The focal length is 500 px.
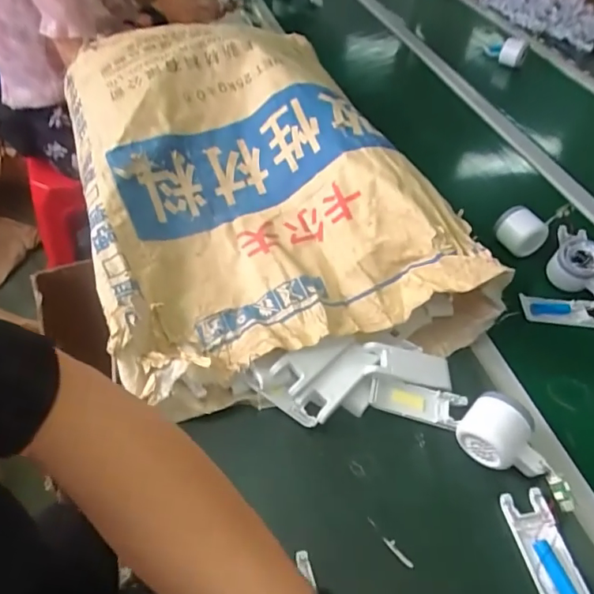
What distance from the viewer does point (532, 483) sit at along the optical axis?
0.487 m

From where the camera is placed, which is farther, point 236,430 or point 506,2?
point 506,2

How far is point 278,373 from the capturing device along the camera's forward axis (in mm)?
536

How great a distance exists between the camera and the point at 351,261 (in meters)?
0.604

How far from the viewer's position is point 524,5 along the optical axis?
1.572m

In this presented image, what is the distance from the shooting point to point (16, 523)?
0.429 meters

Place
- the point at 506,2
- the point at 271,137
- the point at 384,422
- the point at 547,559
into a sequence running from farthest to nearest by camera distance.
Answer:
the point at 506,2 > the point at 271,137 > the point at 384,422 > the point at 547,559

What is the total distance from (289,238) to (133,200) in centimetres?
21.6

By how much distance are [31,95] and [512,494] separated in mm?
1303

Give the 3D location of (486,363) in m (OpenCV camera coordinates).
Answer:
(0.233, 0.082, 0.616)

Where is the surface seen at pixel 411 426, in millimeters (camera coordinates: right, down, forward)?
(120, 137, 529)

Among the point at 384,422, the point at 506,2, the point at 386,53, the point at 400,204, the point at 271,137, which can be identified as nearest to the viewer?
the point at 384,422

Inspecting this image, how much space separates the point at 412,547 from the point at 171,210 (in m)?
0.492

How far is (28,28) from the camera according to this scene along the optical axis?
3.538 ft

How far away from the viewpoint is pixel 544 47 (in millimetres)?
1540

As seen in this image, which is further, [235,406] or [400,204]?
[400,204]

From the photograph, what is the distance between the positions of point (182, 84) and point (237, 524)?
714 millimetres

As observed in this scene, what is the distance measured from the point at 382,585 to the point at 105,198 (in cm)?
53.0

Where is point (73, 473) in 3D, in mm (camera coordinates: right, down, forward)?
(-129, 102, 289)

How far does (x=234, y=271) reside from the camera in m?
0.630

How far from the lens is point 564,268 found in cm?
68.9

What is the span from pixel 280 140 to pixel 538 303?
422 mm

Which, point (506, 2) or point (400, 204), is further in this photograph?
point (506, 2)
